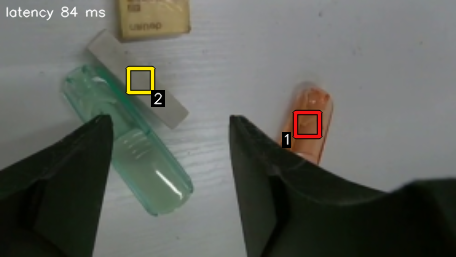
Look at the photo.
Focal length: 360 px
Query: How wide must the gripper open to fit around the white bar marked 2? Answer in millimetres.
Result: 12mm.
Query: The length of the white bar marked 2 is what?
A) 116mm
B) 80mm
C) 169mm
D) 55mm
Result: D)
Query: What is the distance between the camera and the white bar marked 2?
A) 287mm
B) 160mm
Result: B)
